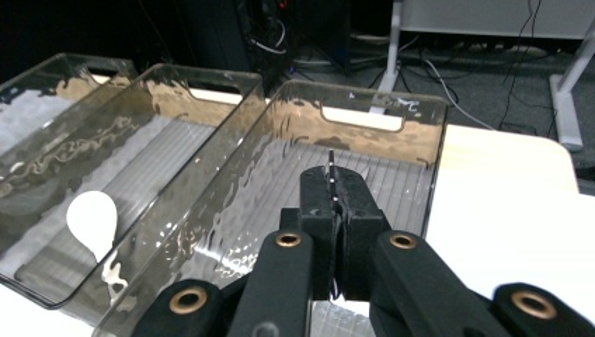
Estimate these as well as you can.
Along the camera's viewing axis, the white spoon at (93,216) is 293 mm out.
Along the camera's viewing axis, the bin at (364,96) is 288 mm out.
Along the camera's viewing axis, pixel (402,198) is 290 mm out.
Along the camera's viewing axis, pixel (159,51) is 1388 mm out.
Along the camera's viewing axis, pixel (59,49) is 1041 mm out.
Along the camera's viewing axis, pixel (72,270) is 278 mm out.
